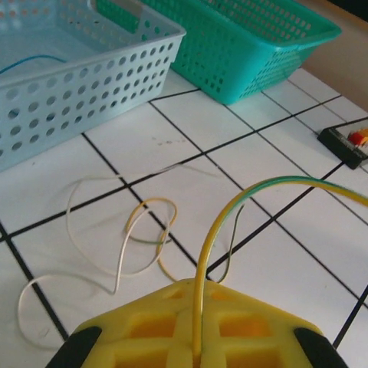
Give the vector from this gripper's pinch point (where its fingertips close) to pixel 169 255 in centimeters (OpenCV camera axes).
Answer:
(-1.5, 2.0, 13.8)

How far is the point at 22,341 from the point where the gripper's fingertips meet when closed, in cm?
13.1

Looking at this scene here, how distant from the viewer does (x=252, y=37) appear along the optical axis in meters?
0.31

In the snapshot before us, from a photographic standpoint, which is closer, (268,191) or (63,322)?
(63,322)

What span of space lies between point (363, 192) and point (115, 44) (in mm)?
358

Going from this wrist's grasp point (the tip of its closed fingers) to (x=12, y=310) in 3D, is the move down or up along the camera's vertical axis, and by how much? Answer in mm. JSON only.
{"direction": "down", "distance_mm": 40}

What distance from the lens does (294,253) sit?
26.8 centimetres

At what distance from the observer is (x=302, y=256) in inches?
10.58

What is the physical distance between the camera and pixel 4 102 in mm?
195

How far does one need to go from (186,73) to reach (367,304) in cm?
34.0

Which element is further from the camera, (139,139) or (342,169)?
(342,169)

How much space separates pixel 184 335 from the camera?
0.06 meters

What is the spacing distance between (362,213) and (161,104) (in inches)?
10.42

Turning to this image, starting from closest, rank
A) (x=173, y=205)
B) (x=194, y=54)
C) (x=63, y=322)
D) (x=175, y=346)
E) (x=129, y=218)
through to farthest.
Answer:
(x=175, y=346), (x=63, y=322), (x=129, y=218), (x=173, y=205), (x=194, y=54)

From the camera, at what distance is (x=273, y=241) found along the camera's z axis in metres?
0.27

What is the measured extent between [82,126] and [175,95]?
14.6 centimetres

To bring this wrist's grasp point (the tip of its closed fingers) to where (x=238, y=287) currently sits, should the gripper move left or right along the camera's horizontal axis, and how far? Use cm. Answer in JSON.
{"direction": "right", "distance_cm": 3.9}

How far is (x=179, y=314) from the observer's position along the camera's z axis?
7.0 cm

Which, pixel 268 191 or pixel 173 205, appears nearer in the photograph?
pixel 173 205

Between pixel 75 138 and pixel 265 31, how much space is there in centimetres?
41.3

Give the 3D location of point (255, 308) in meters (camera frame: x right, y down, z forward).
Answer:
(0.017, 0.030, 0.072)

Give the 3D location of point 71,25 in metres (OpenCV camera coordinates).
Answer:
(-0.149, -0.211, 0.402)

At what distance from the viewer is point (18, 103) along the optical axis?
205mm

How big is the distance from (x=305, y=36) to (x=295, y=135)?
20.1 cm

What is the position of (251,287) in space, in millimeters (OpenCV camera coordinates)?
(52, 80, 232)

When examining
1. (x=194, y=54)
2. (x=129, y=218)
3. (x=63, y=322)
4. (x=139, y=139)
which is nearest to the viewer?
(x=63, y=322)

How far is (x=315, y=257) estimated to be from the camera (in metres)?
0.27
